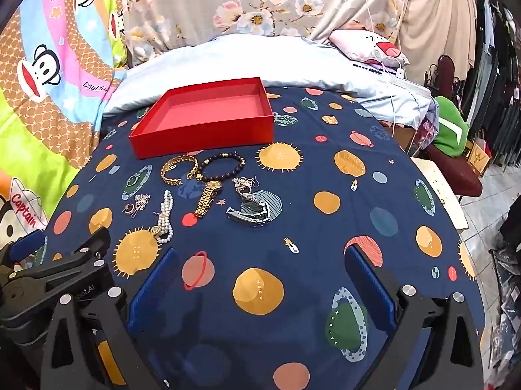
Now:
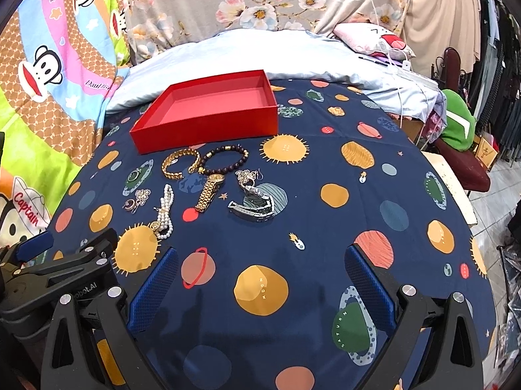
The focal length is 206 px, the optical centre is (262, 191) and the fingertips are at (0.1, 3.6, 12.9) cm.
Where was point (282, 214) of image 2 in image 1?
[277, 220]
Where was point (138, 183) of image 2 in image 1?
[137, 188]
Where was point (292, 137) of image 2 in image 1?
[286, 146]
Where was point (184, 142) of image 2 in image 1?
[182, 148]
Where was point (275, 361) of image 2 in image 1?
[272, 357]
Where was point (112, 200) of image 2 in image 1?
[111, 204]
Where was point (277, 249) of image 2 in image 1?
[273, 253]
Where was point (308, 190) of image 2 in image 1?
[302, 197]
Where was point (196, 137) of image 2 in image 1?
[194, 143]
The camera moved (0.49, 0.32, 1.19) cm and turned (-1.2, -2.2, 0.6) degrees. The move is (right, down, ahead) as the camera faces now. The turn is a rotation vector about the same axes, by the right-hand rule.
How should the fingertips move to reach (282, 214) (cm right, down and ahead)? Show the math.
In image 1: (277, 220)
Lens distortion: small
Without the rotation = (277, 220) rotated by (1.2, 2.2, -0.6) degrees = (285, 216)
Disparity in x = 285 − 282 = 3 px, too small to triangulate
Depth by eye ≈ 21.8 cm
Right of the camera = (x − centre x) × depth ÷ focal length = (282 − 262) × 21.8 ÷ 206 = 2.1 cm
Down from the camera = (y − centre y) × depth ÷ focal length = (214 − 191) × 21.8 ÷ 206 = 2.4 cm
From the fingertips = (right, down, depth) − fingertips = (2.1, 2.4, 21.8) − (0.1, 3.6, 12.9) = (2.0, -1.2, 8.9) cm
Is that point where the fingertips would close? no
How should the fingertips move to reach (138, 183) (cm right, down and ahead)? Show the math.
In image 1: (137, 188)
Lens distortion: too large to triangulate
Depth by eye ≈ 26.6 cm
Right of the camera ≈ -18.3 cm
Down from the camera ≈ -1.1 cm
From the fingertips = (right, down, depth) − fingertips = (-18.3, -1.1, 26.6) − (0.1, 3.6, 12.9) = (-18.4, -4.7, 13.7) cm
Is that point where the fingertips would close? no
